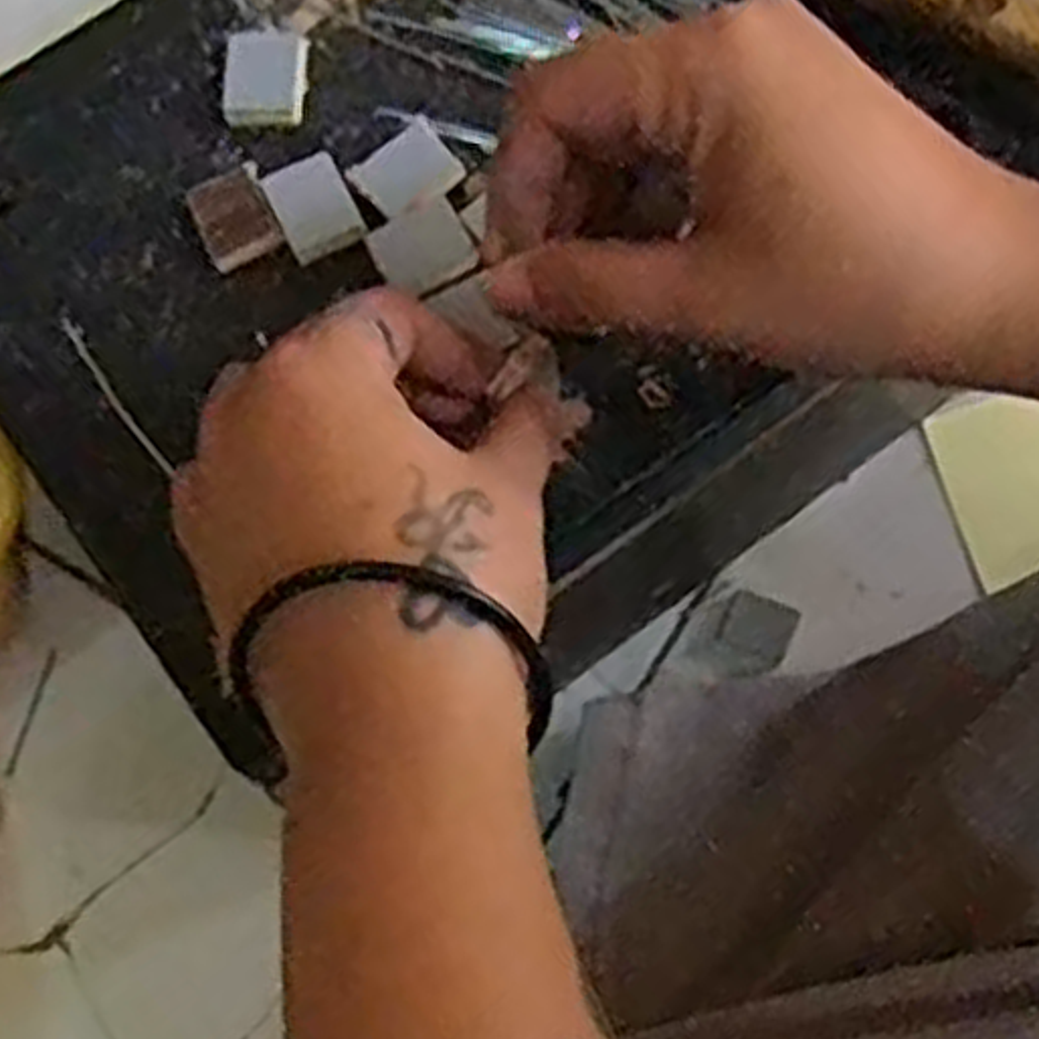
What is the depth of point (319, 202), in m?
0.370
